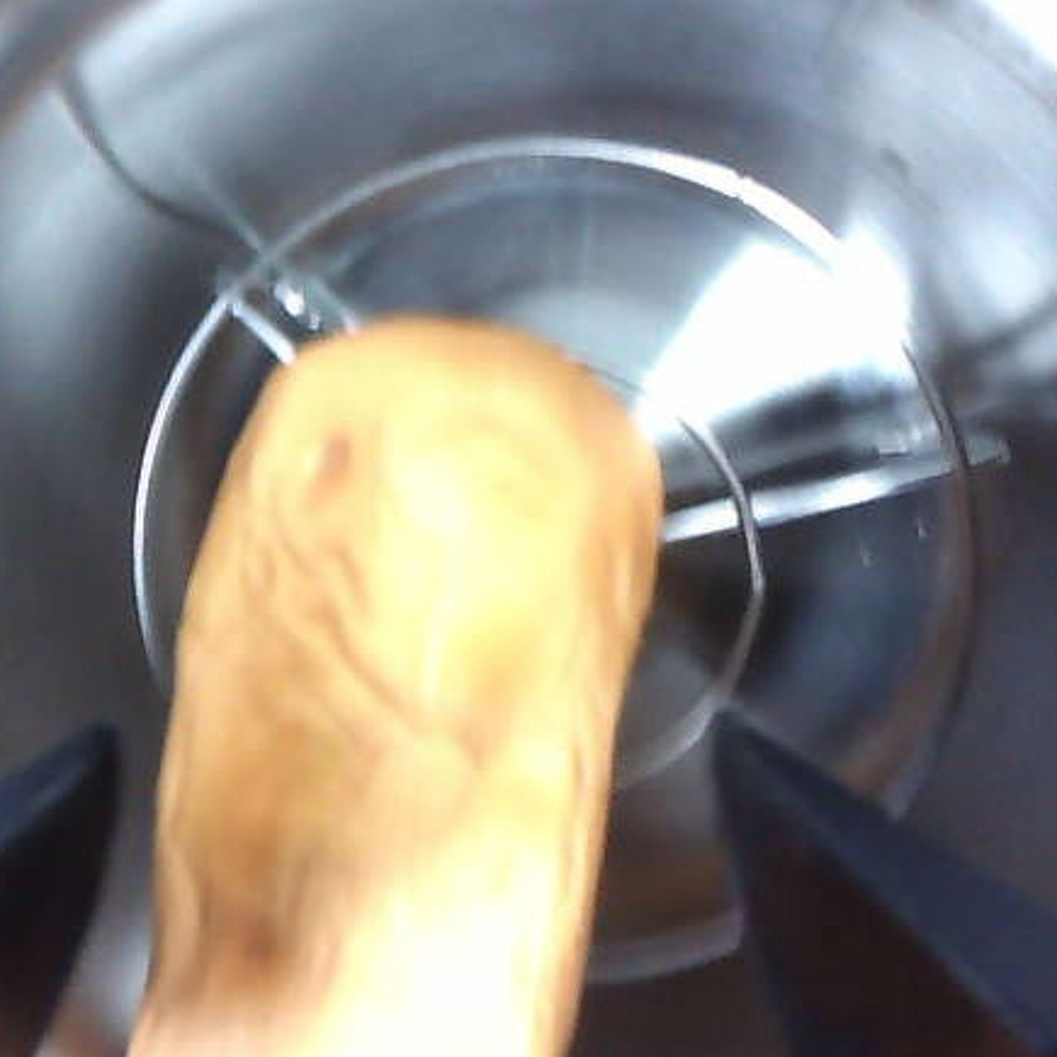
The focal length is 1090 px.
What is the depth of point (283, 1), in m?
0.13
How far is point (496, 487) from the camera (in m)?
0.10
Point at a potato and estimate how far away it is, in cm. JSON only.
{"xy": [424, 584], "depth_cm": 9.6}
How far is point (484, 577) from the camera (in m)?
0.10
